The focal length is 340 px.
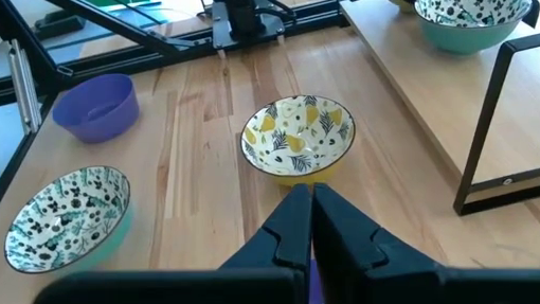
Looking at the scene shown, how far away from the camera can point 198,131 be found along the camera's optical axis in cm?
47.6

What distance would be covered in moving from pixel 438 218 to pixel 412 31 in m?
0.265

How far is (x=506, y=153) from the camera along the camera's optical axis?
302 millimetres

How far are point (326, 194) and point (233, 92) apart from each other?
442 millimetres

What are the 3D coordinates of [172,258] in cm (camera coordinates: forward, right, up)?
(35.2, -9.7, -10.6)

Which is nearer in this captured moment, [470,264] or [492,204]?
[470,264]

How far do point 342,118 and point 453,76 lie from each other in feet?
0.456

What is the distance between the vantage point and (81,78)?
61.2cm

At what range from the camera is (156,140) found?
0.481 m

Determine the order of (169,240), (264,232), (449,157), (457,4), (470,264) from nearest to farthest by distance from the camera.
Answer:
(264,232)
(470,264)
(449,157)
(169,240)
(457,4)

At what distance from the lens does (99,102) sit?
547mm

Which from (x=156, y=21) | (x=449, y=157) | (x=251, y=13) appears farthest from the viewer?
(x=156, y=21)

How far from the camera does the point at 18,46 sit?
54.8cm

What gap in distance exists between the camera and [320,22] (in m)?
0.589

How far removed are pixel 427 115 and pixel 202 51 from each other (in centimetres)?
40.1

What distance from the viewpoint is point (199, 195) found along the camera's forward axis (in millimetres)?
399

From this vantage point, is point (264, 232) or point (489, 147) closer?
point (264, 232)

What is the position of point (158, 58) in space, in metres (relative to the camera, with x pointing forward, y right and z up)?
(0.605, -0.194, 0.163)

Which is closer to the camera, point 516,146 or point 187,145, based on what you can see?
point 516,146

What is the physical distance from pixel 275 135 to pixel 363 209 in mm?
131

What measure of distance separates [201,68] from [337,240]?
1.814ft

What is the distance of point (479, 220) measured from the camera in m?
0.311

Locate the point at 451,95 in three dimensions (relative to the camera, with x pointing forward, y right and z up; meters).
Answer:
(0.362, 0.194, 0.060)
